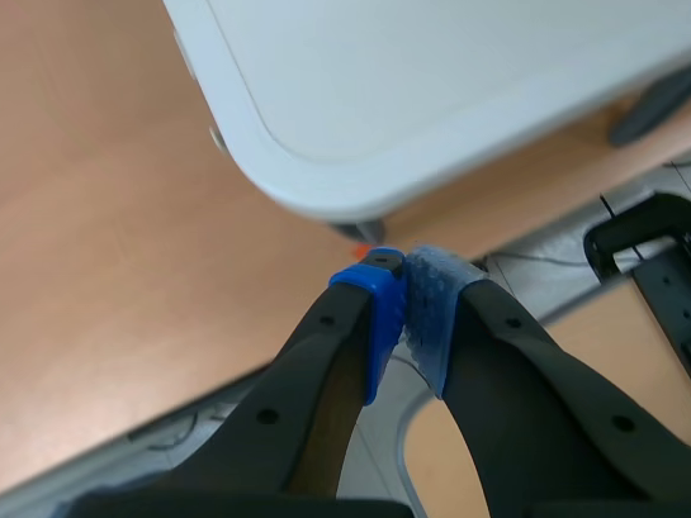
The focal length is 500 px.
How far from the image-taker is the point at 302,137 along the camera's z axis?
238 mm

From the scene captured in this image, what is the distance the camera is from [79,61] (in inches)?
21.28

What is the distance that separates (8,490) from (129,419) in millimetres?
152

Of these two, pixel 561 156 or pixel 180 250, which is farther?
pixel 180 250

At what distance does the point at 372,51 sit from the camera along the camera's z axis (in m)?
0.236

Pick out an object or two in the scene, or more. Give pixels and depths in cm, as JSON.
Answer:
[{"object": "black clamp", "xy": [675, 255], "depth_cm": 39.2}]

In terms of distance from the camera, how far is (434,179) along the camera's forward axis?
0.231m

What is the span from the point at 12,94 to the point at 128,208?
20.0 cm

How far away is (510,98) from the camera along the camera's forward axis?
0.221 metres

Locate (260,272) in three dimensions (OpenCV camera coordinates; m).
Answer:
(-0.080, 0.013, 0.474)

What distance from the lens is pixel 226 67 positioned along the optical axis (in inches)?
9.71

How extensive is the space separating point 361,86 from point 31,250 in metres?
0.447

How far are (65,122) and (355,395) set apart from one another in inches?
21.89

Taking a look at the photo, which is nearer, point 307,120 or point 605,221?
point 307,120

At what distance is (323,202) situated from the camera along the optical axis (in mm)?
237

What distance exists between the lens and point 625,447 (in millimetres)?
61

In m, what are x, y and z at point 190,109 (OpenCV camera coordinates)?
(-0.157, -0.152, 0.508)

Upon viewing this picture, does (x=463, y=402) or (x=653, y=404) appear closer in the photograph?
(x=463, y=402)
